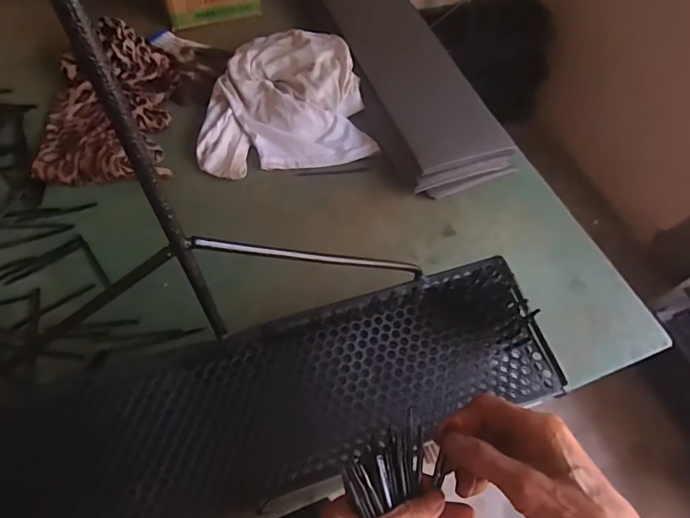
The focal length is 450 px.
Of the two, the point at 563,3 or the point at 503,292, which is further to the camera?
the point at 563,3

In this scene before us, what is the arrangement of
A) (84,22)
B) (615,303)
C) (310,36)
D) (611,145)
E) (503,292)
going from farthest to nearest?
1. (611,145)
2. (310,36)
3. (615,303)
4. (503,292)
5. (84,22)

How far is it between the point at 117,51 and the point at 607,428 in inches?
51.01

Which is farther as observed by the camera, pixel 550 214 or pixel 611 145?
pixel 611 145

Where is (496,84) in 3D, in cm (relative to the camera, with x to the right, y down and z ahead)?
(50.9, -59.0, 154.2)

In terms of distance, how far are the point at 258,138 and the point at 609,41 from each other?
1.21 meters

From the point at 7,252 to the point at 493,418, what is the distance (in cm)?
56.9

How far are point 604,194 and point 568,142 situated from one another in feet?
0.69

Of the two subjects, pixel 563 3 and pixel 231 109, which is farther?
pixel 563 3

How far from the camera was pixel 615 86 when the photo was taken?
1.35m

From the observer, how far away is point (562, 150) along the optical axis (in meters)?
1.58

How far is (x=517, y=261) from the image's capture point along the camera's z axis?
1.995 feet

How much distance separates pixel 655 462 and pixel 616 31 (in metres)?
1.14

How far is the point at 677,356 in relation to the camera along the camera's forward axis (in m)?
1.07

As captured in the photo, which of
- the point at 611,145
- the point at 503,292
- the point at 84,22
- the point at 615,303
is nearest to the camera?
the point at 84,22

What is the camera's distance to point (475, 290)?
0.47 meters

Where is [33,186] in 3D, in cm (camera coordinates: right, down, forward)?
(-40.1, -9.3, 55.7)

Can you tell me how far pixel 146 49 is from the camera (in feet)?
2.09

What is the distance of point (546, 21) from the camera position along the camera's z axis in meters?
1.42

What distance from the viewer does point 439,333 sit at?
44.9 centimetres

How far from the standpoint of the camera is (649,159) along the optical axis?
4.320 feet

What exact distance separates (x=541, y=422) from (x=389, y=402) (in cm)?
13.8

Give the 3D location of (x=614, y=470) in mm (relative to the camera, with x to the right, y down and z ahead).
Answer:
(646, 509, 1113)
